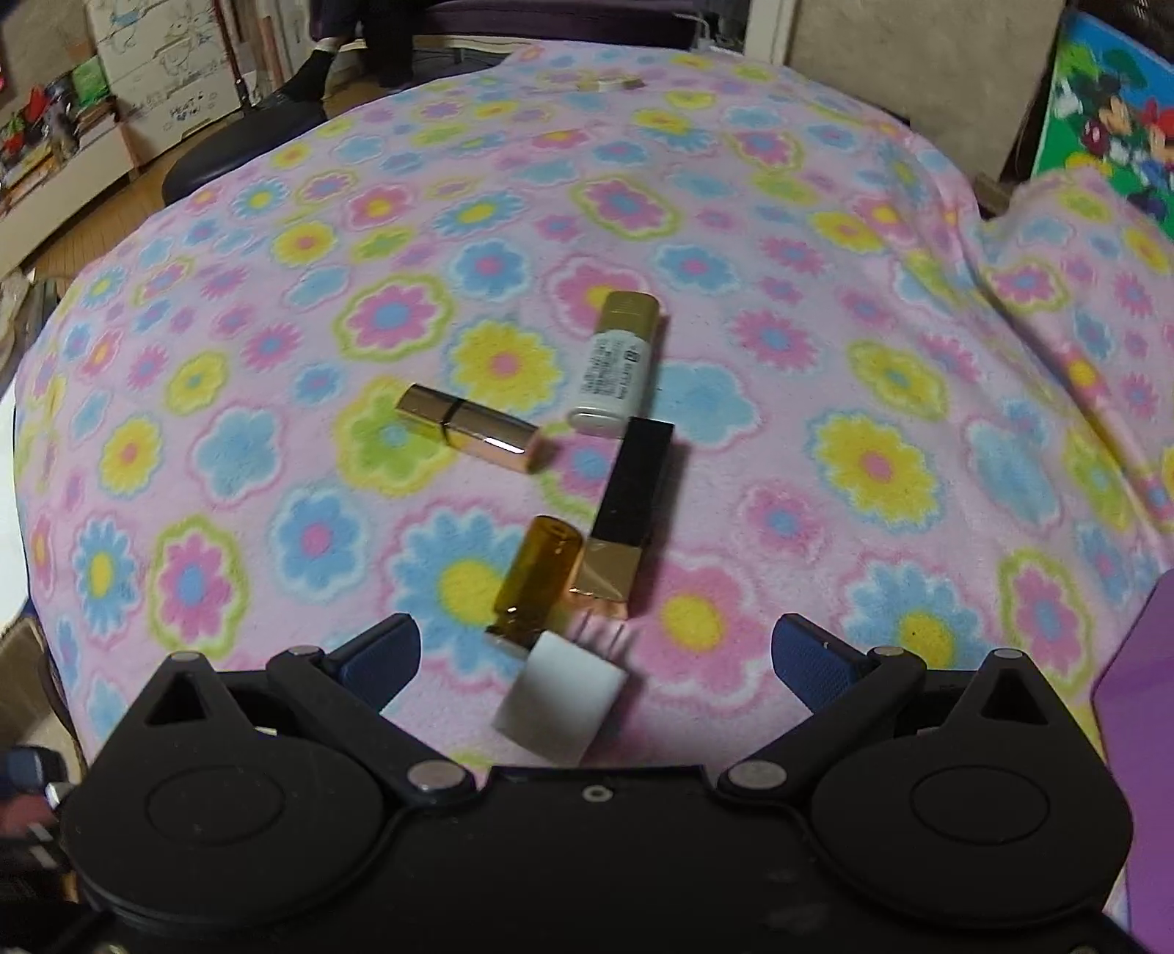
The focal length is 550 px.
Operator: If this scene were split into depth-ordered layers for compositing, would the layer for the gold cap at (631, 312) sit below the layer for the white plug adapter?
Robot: Yes.
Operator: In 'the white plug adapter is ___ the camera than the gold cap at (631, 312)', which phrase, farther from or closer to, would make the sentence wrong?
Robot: Farther from.
